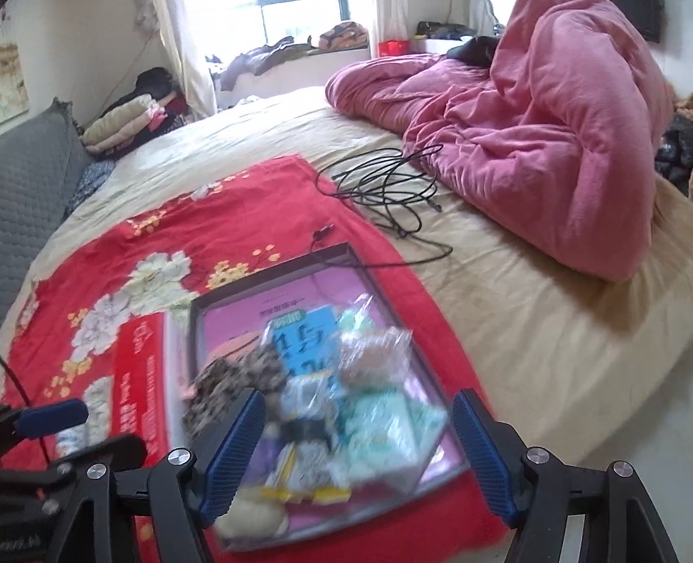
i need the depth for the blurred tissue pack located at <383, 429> roughly 8.3 in
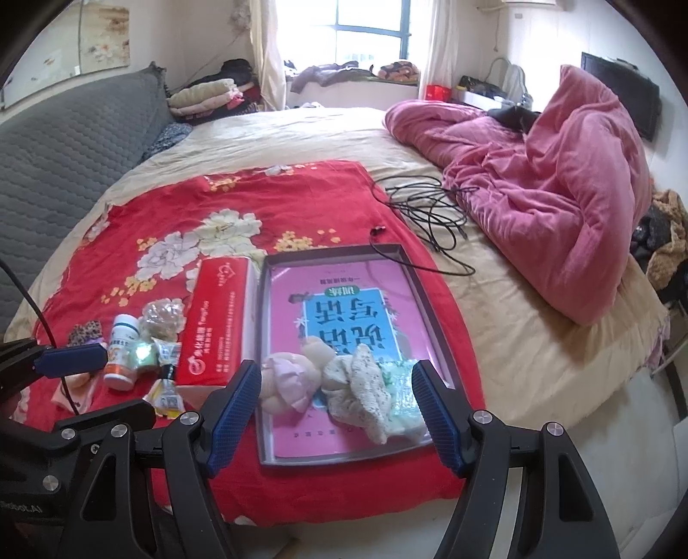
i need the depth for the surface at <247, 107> roughly 59.9 in
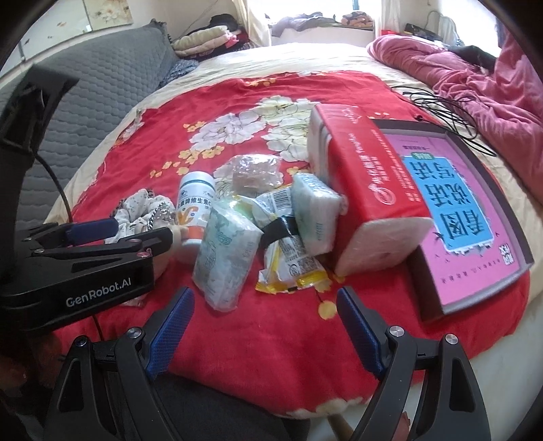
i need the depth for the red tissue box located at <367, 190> roughly 5.3 in
